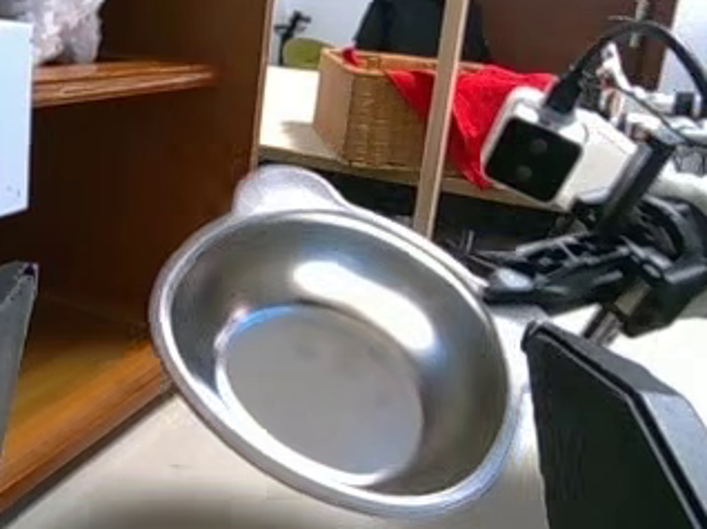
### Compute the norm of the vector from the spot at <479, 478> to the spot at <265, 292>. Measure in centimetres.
11.3

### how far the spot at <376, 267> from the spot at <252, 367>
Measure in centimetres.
7.2

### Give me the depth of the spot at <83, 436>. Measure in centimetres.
38.1

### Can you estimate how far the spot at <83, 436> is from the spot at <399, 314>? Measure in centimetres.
15.0

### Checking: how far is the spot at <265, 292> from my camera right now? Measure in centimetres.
36.1

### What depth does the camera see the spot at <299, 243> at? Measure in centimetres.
36.7

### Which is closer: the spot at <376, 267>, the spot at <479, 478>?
spot at <479, 478>

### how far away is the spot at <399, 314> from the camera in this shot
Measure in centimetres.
37.0

